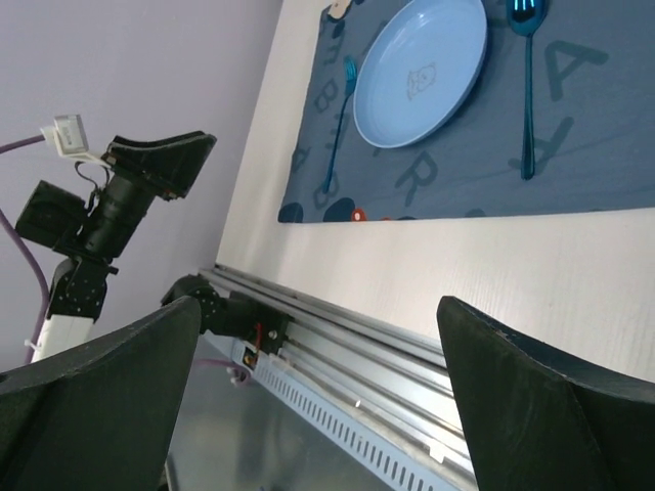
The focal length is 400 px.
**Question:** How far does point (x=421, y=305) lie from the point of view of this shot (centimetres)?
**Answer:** Maybe 43.0cm.

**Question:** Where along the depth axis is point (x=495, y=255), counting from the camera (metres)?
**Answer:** 0.375m.

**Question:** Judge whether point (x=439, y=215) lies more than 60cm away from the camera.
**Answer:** No.

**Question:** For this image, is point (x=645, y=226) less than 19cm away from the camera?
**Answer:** No.

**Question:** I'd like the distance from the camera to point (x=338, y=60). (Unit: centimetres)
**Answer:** I'd say 66.0cm.

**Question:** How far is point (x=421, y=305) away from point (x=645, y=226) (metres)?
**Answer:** 0.207m or so.

